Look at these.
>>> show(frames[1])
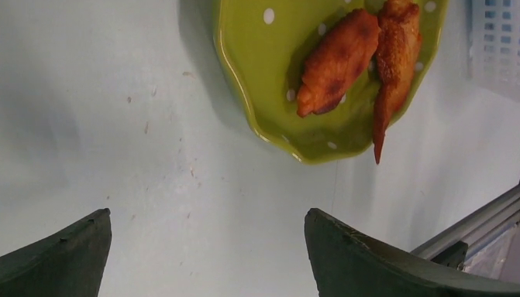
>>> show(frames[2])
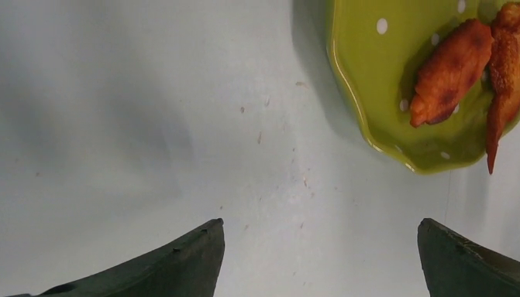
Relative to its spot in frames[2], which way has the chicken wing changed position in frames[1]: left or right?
left
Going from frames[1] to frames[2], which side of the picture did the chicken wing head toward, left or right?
right
